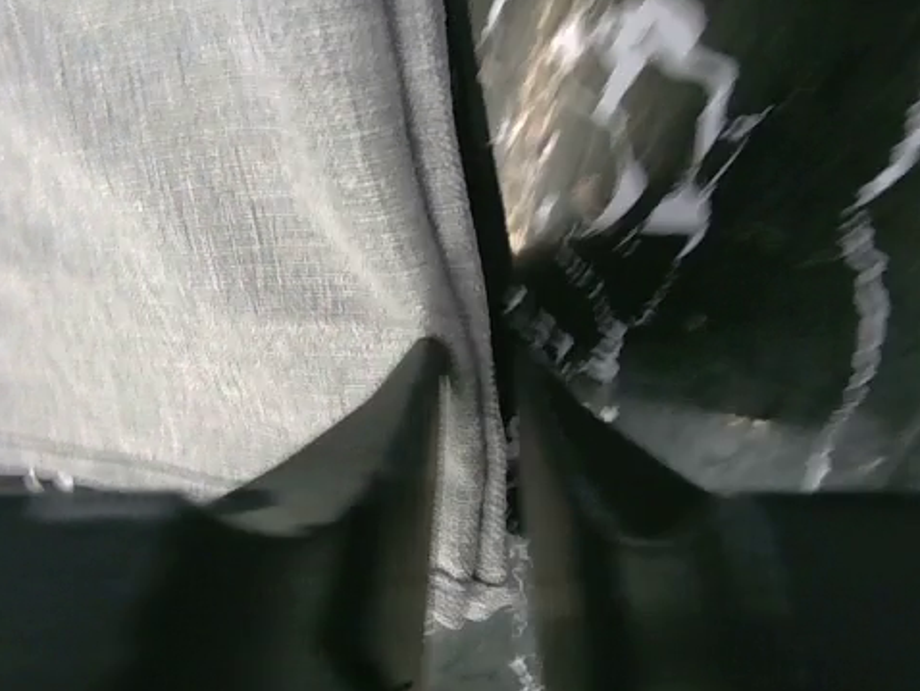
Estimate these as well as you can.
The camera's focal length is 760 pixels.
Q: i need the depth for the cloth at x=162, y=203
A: 17 cm.
